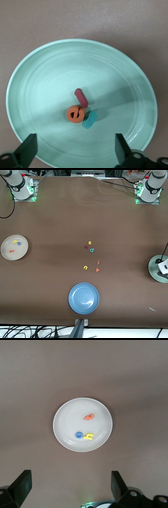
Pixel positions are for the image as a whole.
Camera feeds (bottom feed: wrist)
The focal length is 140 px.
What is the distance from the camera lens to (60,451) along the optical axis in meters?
0.52

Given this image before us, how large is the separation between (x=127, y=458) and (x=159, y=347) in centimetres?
39.5

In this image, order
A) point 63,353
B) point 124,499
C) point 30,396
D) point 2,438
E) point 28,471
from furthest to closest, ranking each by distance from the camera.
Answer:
point 2,438, point 30,396, point 63,353, point 28,471, point 124,499

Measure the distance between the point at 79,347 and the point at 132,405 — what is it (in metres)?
0.25

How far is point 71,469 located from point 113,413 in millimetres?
282

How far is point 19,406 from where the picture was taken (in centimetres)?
43.8

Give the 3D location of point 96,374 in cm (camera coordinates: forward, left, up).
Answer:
(41.3, -3.9, 15.1)

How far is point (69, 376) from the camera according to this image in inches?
16.17

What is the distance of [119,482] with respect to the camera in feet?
0.40

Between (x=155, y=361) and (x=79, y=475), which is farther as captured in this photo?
(x=79, y=475)

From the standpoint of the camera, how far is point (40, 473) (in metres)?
0.55

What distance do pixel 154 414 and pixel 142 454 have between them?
0.17 meters

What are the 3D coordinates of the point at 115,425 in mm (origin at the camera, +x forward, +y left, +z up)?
(484, -111, -4)

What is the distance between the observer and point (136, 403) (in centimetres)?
45.6

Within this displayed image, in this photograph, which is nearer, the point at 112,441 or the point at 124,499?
the point at 124,499

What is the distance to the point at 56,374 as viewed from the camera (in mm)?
406

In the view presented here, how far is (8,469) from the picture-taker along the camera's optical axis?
0.54 m
